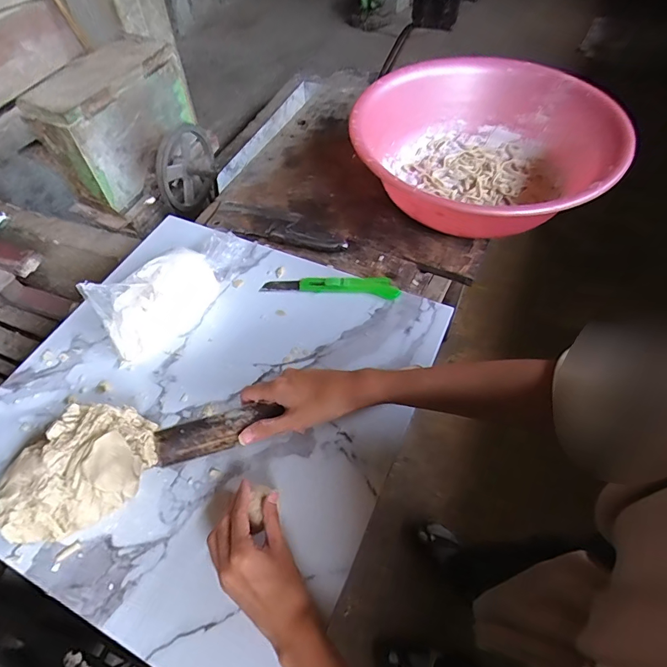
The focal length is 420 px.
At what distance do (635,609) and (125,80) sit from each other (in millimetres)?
1115

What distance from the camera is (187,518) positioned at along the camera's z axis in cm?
44.9

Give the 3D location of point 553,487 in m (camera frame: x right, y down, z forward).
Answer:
(0.654, 0.457, 1.261)

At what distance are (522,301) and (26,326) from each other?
65.37 inches

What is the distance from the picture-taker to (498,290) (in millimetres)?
1665

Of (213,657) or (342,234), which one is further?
(342,234)

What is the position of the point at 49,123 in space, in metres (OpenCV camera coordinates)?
(-0.554, -0.410, 0.825)

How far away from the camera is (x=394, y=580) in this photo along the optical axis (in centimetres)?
112.2

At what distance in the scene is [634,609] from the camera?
0.233m

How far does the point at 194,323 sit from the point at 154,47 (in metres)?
0.750

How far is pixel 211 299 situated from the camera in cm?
60.3

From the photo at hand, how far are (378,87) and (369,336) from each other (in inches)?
18.13

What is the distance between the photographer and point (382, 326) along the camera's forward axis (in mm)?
577

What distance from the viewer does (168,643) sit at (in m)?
0.391

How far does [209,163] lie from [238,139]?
3.333 ft

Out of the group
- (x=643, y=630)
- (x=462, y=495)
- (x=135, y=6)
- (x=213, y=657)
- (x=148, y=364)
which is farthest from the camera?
(x=135, y=6)

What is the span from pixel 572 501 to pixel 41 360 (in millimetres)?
1359

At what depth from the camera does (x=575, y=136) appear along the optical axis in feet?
2.294

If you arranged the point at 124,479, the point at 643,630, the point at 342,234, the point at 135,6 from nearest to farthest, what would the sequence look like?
the point at 643,630, the point at 124,479, the point at 342,234, the point at 135,6

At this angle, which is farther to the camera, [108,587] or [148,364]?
[148,364]

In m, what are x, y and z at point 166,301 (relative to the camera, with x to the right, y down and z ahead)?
(-0.219, -0.042, 0.554)

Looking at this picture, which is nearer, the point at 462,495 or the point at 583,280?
the point at 462,495

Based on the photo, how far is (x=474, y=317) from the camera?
1.642 m
